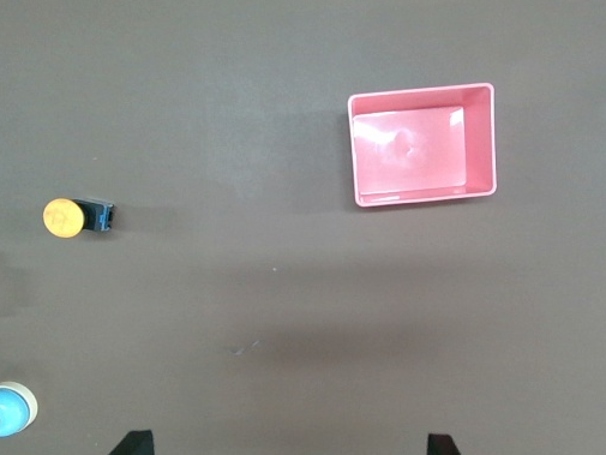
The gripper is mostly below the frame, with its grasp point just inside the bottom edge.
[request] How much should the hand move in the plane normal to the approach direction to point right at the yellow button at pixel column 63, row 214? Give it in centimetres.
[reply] Left by 24.8 centimetres, then up by 8.7 centimetres.
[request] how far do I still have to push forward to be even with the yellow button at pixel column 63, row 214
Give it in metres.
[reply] 0.309 metres.
